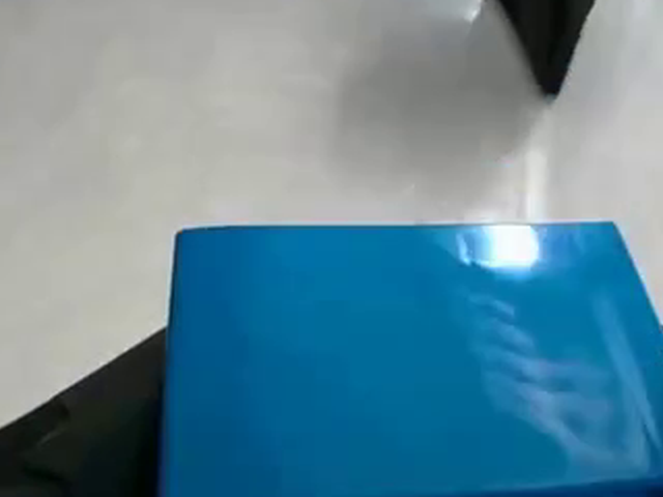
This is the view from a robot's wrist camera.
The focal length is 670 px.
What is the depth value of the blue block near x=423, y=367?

Approximately 7.2 centimeters.

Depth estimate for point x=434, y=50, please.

Approximately 39.4 centimeters.

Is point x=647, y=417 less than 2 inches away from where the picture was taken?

No.

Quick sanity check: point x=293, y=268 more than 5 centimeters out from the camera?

Yes.

